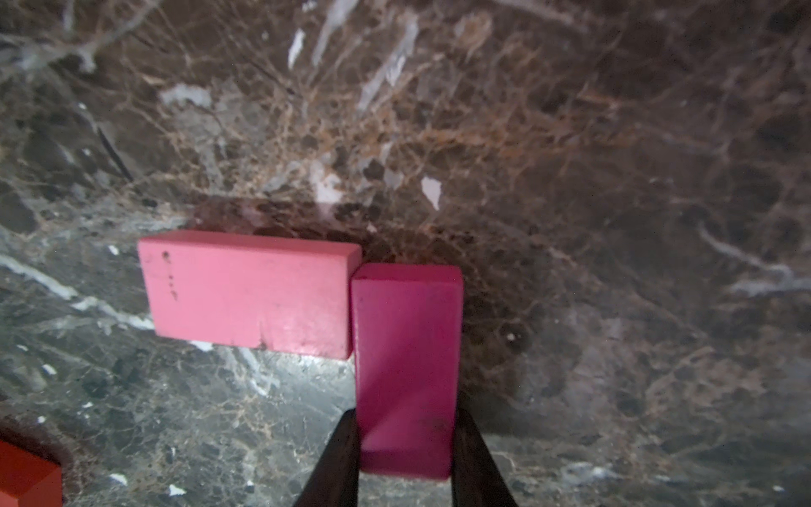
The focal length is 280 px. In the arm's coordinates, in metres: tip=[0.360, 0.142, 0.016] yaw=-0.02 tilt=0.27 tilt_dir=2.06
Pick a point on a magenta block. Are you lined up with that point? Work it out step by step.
Magenta block: pixel (405, 364)
Spot straight below the gripper: (403, 422)
Error right in the picture ~ 0.002 m
Error up in the picture ~ 0.027 m
Picture right, in the arm's axes = (cos(yaw), sin(yaw)) = (cos(-0.02), sin(-0.02)) = (1.000, -0.020)
Picture up, in the arm's axes = (-sin(yaw), cos(yaw)) = (0.020, 1.000)
Move = error right * picture right + error up * picture up = 0.002 * (1.000, -0.020) + 0.027 * (0.020, 1.000) = (0.003, 0.027) m
Goal = tip + move = (0.360, 0.142) + (0.003, 0.027) = (0.363, 0.169) m
Length of the move = sqrt(0.003**2 + 0.027**2) = 0.027 m
Lined up (within 0.02 m)? 0.027 >= 0.02, so no
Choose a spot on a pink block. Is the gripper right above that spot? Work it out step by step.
Pink block: pixel (250, 290)
Spot straight below the gripper: (403, 422)
Error right in the picture ~ -0.041 m
Error up in the picture ~ 0.045 m
Picture right, in the arm's axes = (cos(yaw), sin(yaw)) = (cos(-0.02), sin(-0.02)) = (1.000, -0.020)
Picture up, in the arm's axes = (-sin(yaw), cos(yaw)) = (0.020, 1.000)
Move = error right * picture right + error up * picture up = -0.041 * (1.000, -0.020) + 0.045 * (0.020, 1.000) = (-0.040, 0.046) m
Goal = tip + move = (0.360, 0.142) + (-0.040, 0.046) = (0.320, 0.188) m
Length of the move = sqrt((-0.040)**2 + 0.046**2) = 0.061 m
Lined up (within 0.02 m)? 0.061 >= 0.02, so no
